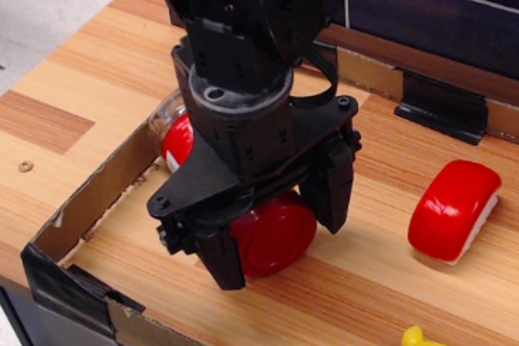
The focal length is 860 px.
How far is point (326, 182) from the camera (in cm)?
39.2
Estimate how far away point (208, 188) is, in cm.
35.4
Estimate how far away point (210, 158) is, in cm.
36.5
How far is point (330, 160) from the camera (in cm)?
38.6
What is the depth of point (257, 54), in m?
0.308
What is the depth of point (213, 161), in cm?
36.4
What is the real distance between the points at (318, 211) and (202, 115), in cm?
8.9
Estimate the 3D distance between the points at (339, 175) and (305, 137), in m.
0.028
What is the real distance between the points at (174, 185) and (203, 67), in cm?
5.9
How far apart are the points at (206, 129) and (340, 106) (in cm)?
6.1
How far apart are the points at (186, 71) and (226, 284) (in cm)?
10.1
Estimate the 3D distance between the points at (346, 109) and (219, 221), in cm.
7.4
